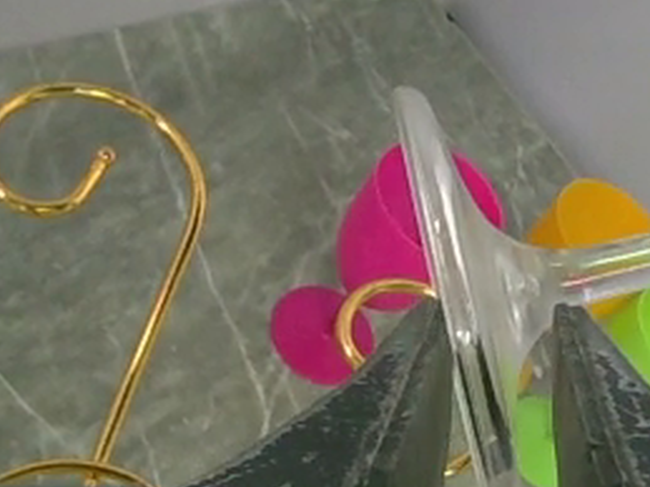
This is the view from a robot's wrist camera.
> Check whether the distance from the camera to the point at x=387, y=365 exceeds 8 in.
No.
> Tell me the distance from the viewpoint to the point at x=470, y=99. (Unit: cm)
88.4 cm.
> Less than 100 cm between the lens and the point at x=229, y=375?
Yes.
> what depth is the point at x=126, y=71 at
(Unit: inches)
29.0 in.
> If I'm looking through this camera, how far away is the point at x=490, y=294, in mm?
149 mm.
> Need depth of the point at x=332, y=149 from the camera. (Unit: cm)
77.9 cm.
